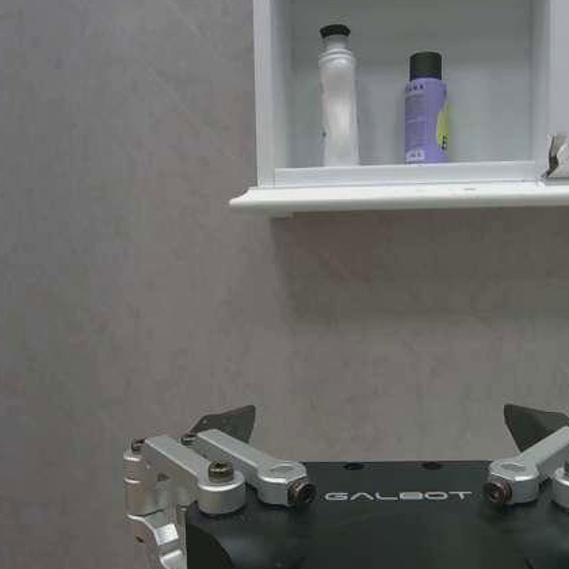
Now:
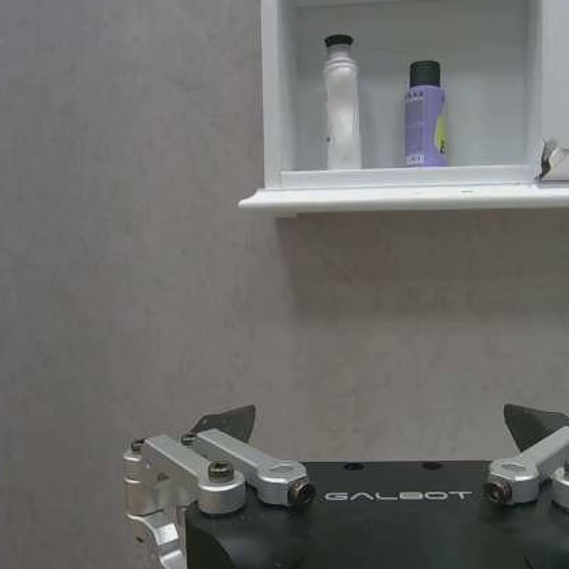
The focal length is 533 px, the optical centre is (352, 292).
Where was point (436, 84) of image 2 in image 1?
[438, 77]
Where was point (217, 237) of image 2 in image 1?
[209, 237]
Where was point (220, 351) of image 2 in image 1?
[213, 356]
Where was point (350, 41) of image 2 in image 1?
[347, 32]
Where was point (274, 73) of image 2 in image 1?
[267, 65]
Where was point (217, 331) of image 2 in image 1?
[210, 335]
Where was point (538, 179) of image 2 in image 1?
[545, 176]
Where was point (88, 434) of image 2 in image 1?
[77, 441]
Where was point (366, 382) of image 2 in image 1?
[364, 388]
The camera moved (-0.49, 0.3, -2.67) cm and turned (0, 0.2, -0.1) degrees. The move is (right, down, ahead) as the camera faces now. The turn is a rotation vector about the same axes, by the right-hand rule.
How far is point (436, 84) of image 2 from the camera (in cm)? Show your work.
In image 1: (438, 77)
Lens distortion: small
Corrected for the turn = (438, 77) rotated by (0, -0.2, 0.1) degrees = (436, 77)
Disparity in y = 77 - 84 = -7 px, too small to triangulate
Depth ≈ 58.3 cm
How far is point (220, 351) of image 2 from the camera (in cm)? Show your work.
In image 1: (213, 356)
Lens distortion: small
Corrected for the turn = (213, 356) rotated by (0, -0.2, 0.1) degrees = (211, 356)
Disparity in x = 211 - 220 = -9 px, too small to triangulate
Depth ≈ 69.2 cm
